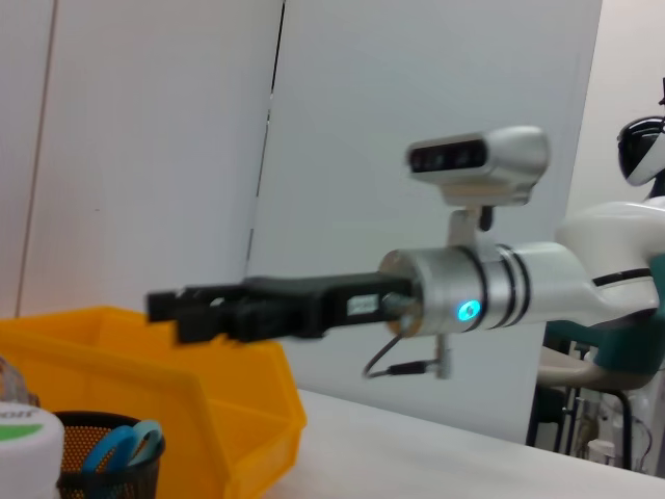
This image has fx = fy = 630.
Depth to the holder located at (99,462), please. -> Approx. 307 mm
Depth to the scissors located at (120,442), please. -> Approx. 309 mm
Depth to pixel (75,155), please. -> Approx. 534 mm
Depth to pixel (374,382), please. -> Approx. 844 mm
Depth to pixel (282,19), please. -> Approx. 846 mm
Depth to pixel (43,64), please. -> Approx. 485 mm
